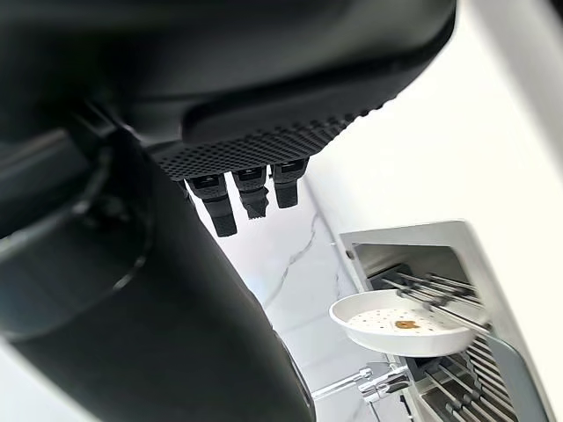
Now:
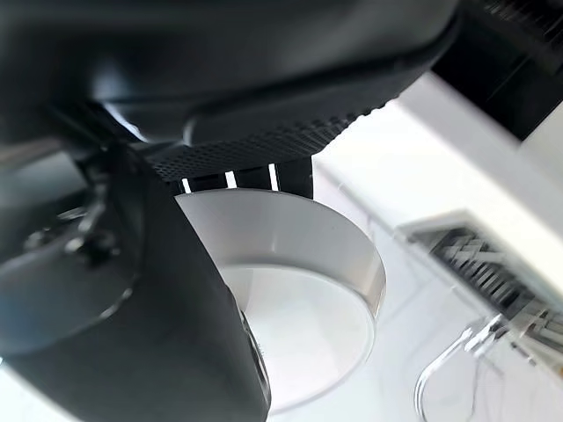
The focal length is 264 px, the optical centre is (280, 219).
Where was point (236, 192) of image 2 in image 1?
moved
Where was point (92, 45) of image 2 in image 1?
on the gripper
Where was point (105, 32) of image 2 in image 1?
on the gripper
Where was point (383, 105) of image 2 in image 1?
on the gripper
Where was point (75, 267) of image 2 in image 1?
on the gripper
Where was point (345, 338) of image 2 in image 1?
out of view
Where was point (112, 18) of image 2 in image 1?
on the gripper
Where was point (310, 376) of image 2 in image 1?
out of view
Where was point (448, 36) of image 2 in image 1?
on the gripper
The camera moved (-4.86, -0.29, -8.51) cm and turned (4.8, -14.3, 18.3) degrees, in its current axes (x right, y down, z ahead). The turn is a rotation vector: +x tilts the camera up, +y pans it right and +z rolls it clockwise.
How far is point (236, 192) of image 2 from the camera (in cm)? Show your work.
Same point in image 1: it moved, so can't triangulate
Depth by eye ≈ 10.4 cm
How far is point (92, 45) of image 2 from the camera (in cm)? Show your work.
Same point in image 1: it moves with the camera, so can't triangulate
Depth by eye ≈ 3.9 cm
